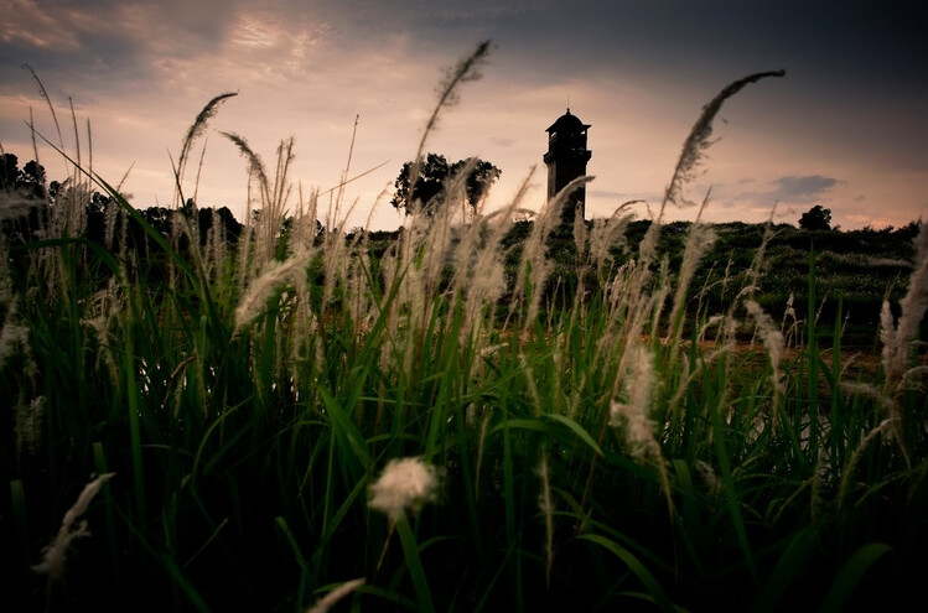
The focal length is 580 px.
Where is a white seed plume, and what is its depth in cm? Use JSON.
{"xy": [637, 405], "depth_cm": 75.1}
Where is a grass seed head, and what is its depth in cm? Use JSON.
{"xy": [404, 487], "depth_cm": 49.3}
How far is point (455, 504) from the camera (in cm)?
100.1
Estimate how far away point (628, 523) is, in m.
1.04
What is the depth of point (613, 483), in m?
1.06
